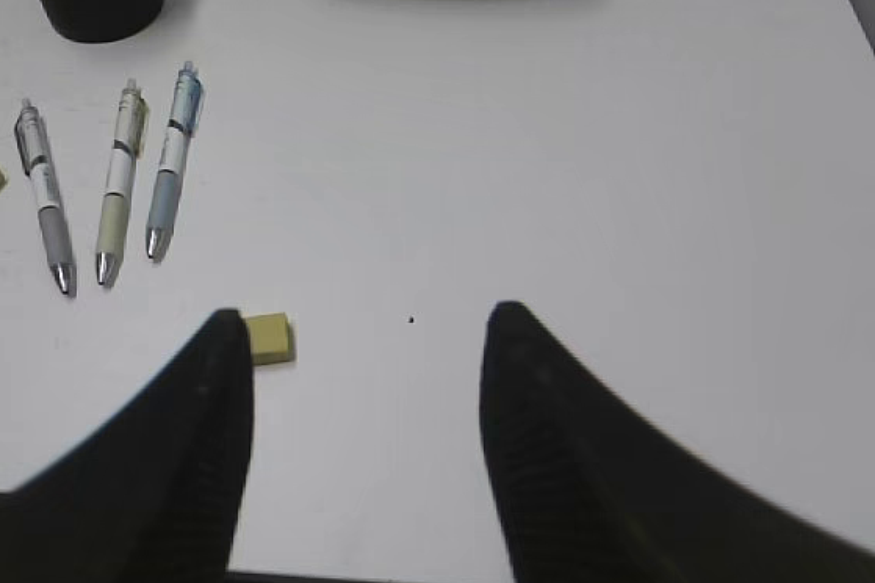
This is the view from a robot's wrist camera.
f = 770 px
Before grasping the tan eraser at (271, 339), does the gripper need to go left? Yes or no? Yes.
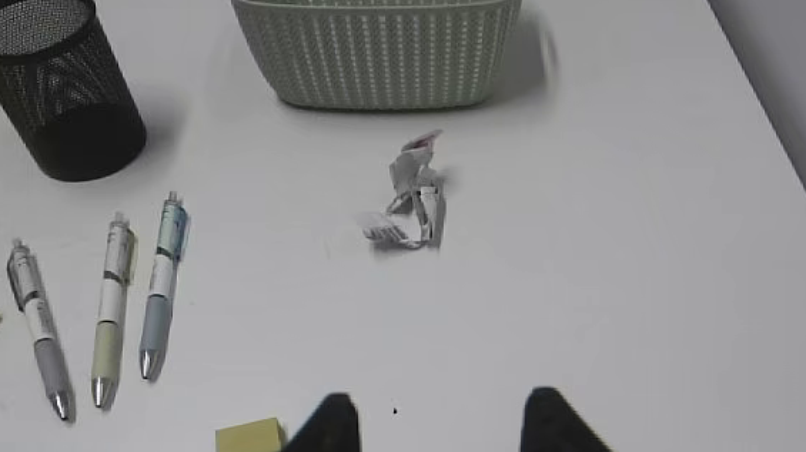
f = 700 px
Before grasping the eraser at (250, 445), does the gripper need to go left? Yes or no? Yes.
